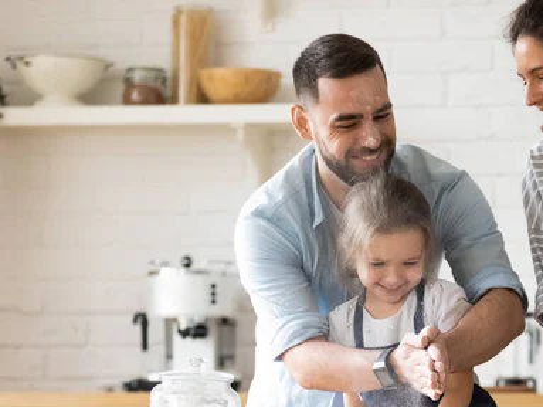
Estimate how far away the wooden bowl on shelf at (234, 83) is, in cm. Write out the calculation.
Opposite edges: (199, 85), (280, 85)
Real size ≈ 19.7 cm
Apparent size = 280 - 199 = 81 px
Focal length ≈ 2150 px
Distance = focal length · real size / apparent size = 2150 · 19.7 / 81 = 522.9 cm
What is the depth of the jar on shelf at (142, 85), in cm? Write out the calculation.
Opposite edges: (123, 85), (168, 85)
Real size ≈ 10.9 cm
Apparent size = 168 - 123 = 45 px
Distance = focal length · real size / apparent size = 2150 · 10.9 / 45 = 520.8 cm
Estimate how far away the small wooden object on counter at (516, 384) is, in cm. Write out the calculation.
Opposite edges: (490, 387), (536, 388)
Real size ≈ 10.8 cm
Apparent size = √((536 - 490)² + (388 - 387)²) = 46 px
Distance = focal length · real size / apparent size = 2150 · 10.8 / 46 = 504.8 cm
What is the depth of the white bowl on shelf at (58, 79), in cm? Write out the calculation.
Opposite edges: (8, 64), (112, 64)
Real size ≈ 25.8 cm
Apparent size = 112 - 8 = 104 px
Distance = focal length · real size / apparent size = 2150 · 25.8 / 104 = 533.4 cm
